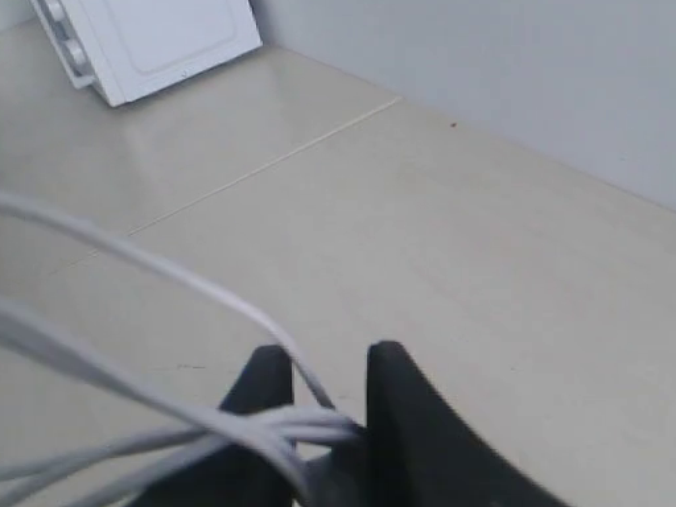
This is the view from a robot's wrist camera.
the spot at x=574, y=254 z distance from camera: 59.1 centimeters
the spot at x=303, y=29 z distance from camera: 108.2 centimeters
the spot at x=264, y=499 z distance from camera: 7.6 centimeters
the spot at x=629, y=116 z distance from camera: 60.1 centimeters
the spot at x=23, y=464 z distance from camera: 54.4 centimeters
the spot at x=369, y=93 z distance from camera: 94.2 centimeters
